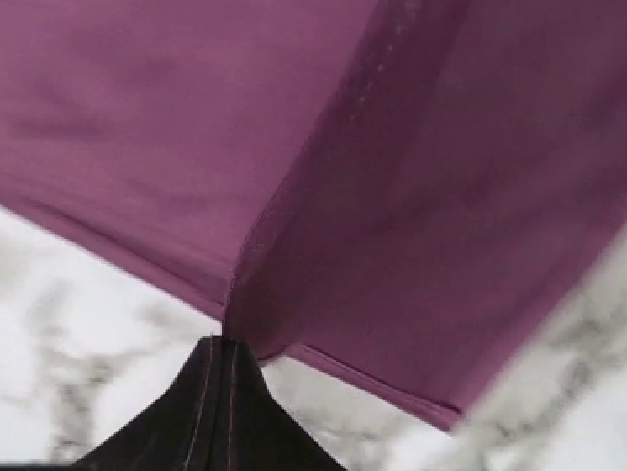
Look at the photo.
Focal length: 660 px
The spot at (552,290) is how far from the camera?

In this image, the depth of the spot at (552,290) is roughly 19.2 cm.

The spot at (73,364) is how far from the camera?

In this image, the depth of the spot at (73,364) is roughly 23.4 cm.

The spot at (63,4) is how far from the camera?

In this image, the depth of the spot at (63,4) is roughly 17.5 cm.

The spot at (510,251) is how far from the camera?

In this image, the depth of the spot at (510,251) is roughly 18.7 cm.

